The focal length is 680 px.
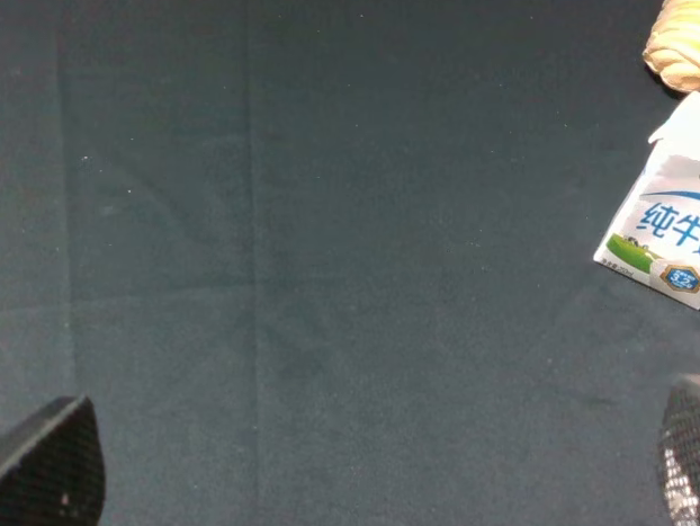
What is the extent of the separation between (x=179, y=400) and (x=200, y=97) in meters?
0.220

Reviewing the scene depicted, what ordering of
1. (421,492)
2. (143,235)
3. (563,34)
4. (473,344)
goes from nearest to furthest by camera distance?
(421,492), (473,344), (143,235), (563,34)

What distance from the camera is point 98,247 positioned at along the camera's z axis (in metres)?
0.412

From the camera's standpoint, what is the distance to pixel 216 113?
47.0 cm

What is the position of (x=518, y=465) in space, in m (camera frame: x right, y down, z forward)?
(0.085, 0.102, 0.349)

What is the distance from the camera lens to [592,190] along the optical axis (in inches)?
17.30

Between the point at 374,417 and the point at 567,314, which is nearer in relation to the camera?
the point at 374,417

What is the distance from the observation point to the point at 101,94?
0.477 m

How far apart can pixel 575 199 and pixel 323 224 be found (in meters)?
0.160

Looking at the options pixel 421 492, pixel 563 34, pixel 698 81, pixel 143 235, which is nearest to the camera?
pixel 421 492

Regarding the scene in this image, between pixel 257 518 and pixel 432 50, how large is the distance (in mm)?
345

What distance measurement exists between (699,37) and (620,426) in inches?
10.75

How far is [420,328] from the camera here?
0.387 m

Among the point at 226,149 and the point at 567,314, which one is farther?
the point at 226,149

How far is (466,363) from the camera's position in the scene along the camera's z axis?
0.377 metres

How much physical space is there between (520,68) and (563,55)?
35 millimetres

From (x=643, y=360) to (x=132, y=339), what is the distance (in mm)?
282

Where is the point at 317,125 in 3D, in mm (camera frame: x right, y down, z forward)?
(-22, -93, 465)

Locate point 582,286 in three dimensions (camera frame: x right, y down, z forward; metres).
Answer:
(0.136, 0.014, 0.403)

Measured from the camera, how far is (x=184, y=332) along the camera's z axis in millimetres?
384

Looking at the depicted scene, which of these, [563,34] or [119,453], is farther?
[563,34]

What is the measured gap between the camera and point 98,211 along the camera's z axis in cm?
42.6

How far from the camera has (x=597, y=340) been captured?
38.5cm
